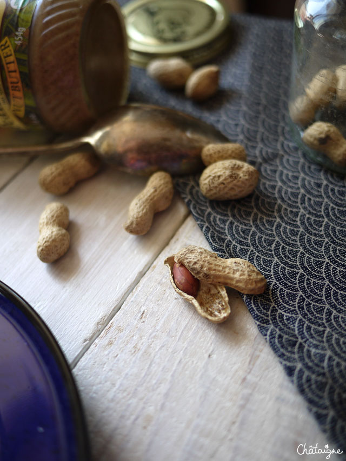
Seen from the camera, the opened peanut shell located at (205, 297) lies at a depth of twenty-six centimetres.
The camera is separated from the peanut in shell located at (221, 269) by twenty-six centimetres.
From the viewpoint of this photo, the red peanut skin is twenty-six centimetres away.
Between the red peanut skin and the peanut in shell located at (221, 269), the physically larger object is the peanut in shell.
